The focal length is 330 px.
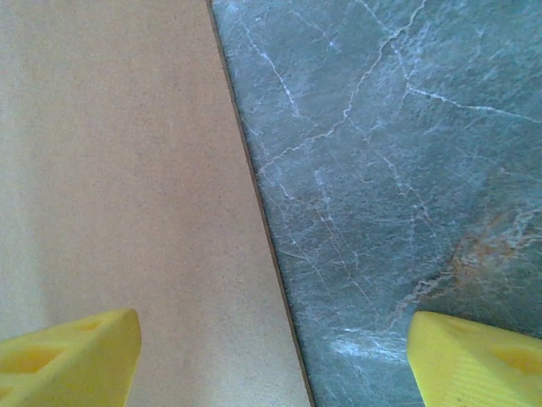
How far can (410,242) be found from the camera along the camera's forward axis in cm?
8.6

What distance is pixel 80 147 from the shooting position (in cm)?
14.4

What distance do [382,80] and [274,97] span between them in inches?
1.17

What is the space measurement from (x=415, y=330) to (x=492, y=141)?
0.05 meters

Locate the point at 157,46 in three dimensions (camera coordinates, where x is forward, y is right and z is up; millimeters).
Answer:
(111, -39, 52)

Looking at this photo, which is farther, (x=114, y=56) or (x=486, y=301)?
(x=114, y=56)

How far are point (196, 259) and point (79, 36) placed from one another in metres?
0.10

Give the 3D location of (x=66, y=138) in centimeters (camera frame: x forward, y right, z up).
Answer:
(14.8, -9.4, 2.8)

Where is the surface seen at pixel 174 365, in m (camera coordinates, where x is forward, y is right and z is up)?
(0.145, -0.044, -0.073)

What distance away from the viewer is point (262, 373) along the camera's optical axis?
4.72 inches

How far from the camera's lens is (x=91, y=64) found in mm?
129

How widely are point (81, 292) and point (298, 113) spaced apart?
152 mm

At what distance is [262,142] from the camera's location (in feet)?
0.33

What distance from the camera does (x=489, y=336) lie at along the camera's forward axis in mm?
73

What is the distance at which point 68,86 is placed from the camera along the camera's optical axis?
5.48 inches

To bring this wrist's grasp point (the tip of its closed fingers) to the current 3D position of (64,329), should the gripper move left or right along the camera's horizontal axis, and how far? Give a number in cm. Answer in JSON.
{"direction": "left", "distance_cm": 4.9}

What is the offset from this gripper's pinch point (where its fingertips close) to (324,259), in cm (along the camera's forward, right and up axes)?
(0.5, 1.5, 1.8)

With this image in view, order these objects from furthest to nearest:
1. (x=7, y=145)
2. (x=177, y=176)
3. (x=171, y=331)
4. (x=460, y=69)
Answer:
1. (x=7, y=145)
2. (x=171, y=331)
3. (x=177, y=176)
4. (x=460, y=69)

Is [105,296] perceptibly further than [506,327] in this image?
Yes

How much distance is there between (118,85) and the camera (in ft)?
0.41

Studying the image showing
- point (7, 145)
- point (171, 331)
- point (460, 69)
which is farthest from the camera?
point (7, 145)

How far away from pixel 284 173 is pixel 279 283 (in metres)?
0.04

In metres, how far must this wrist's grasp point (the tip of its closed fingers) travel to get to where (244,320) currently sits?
0.03

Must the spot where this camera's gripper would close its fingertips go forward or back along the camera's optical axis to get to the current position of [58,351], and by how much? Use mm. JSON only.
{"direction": "back", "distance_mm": 24}

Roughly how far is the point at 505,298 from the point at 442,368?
23mm

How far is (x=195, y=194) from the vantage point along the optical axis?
0.12 meters

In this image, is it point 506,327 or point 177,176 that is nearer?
point 506,327
